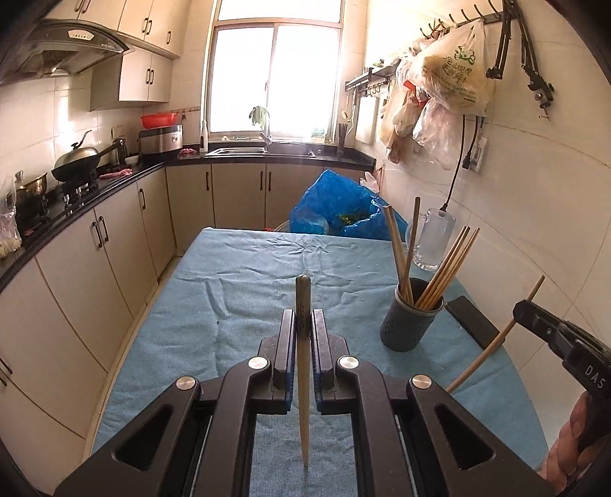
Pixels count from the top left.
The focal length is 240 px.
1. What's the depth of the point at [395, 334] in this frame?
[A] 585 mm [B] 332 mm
B
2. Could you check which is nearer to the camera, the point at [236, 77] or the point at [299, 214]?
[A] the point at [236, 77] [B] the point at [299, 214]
B
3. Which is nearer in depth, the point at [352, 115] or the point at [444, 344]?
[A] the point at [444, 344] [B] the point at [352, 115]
A
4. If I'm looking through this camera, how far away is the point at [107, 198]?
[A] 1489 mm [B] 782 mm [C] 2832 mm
B
